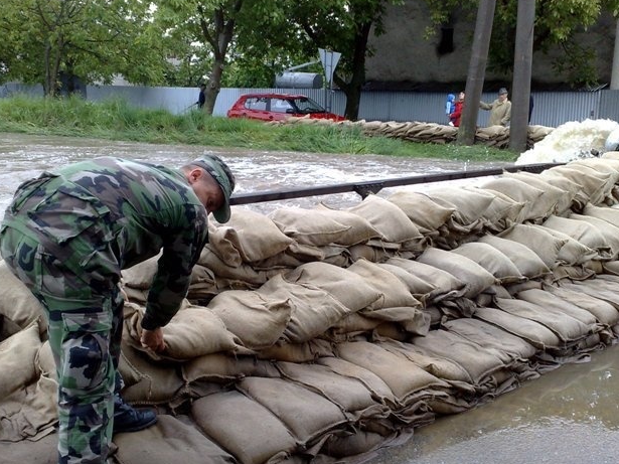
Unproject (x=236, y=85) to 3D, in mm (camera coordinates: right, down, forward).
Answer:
(-3516, -7021, 36248)

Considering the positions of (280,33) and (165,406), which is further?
(280,33)

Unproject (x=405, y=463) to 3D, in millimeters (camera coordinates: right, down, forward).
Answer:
(386, 935, 3073)

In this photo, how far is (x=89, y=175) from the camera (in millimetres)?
2280

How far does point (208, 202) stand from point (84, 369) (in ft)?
2.36

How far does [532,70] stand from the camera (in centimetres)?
2271

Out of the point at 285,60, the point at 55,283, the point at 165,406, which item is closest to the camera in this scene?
the point at 55,283

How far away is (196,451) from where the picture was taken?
2663 mm

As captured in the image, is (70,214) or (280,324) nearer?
(70,214)

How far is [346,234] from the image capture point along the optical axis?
4146 millimetres

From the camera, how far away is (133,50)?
24208 mm

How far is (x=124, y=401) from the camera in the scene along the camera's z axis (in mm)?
2732

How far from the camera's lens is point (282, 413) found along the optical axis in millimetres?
2980

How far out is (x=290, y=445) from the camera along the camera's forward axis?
9.33ft

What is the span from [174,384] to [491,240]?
274 cm

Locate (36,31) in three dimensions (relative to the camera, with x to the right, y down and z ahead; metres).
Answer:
(-8.13, -5.97, 22.44)

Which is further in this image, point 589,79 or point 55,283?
point 589,79

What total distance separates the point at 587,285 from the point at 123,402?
140 inches

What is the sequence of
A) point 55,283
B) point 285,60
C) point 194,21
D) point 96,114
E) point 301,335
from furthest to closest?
point 285,60, point 194,21, point 96,114, point 301,335, point 55,283

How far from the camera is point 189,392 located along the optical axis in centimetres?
295

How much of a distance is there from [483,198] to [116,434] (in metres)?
3.15

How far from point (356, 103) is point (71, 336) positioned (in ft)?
70.2

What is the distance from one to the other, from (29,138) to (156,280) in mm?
10362
